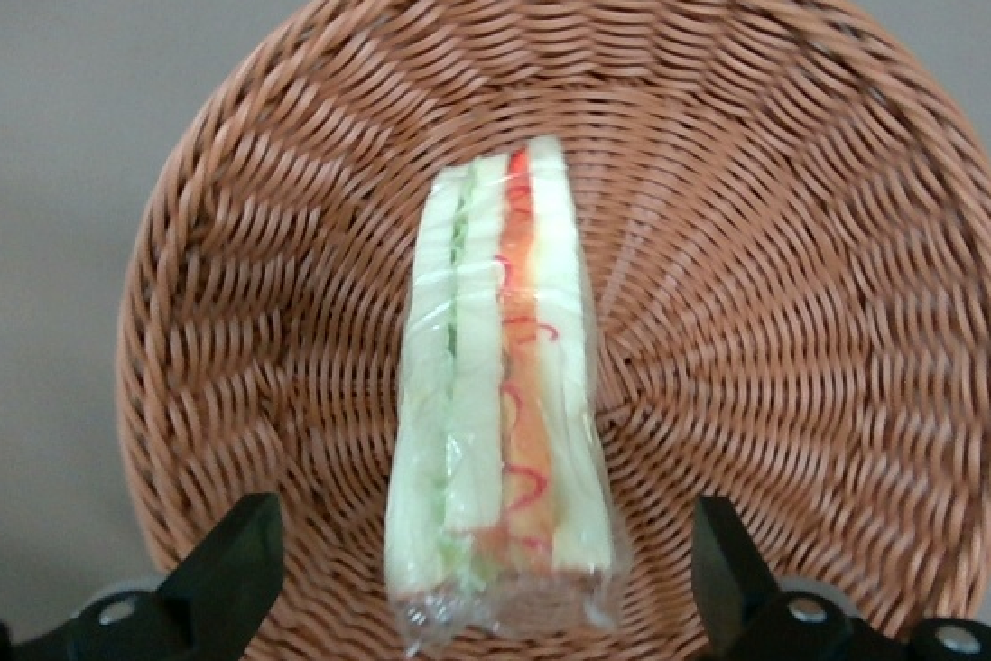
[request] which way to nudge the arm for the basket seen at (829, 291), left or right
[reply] Right.
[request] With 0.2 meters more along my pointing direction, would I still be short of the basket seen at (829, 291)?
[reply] No.
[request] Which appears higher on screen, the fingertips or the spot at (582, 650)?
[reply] The fingertips.
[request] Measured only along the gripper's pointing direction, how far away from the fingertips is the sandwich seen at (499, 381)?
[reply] Approx. 0.012 meters.
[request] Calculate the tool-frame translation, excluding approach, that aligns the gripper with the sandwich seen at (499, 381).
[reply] Right: 0.001 meters / up: 0.026 meters.
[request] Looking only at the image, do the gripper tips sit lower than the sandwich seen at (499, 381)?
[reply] Yes.
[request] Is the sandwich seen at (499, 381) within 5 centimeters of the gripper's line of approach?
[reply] Yes.
